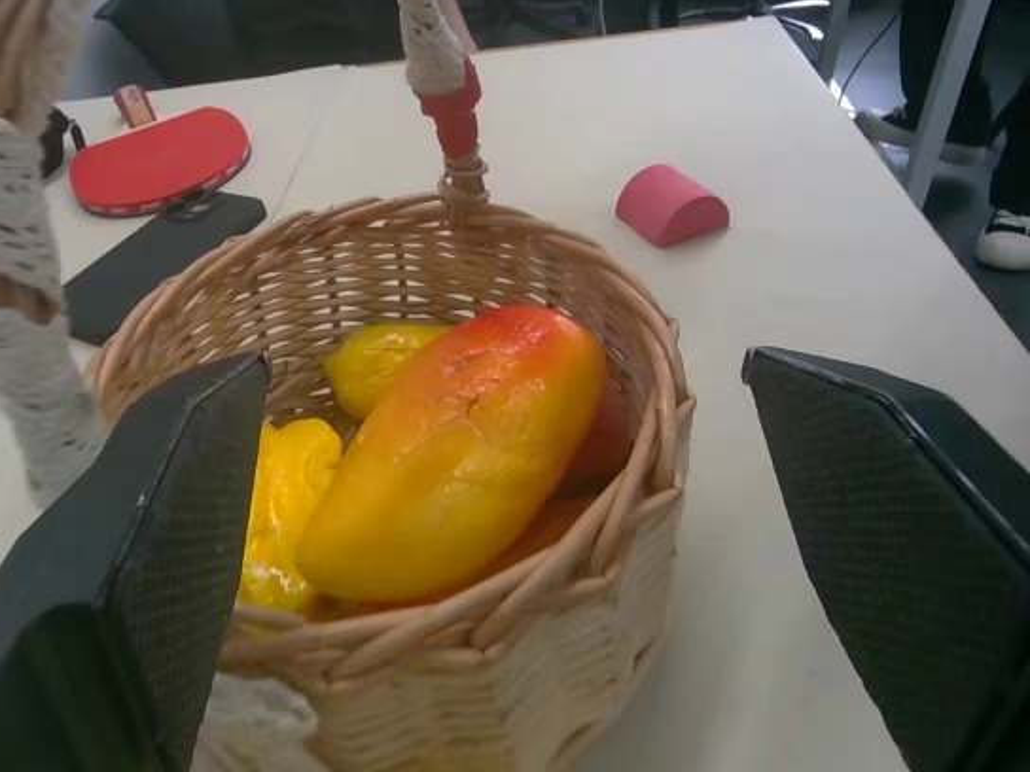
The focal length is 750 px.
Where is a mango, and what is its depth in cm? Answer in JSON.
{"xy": [453, 453], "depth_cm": 21.9}
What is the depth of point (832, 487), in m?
0.083
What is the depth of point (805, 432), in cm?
8.8
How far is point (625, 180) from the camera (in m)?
0.492
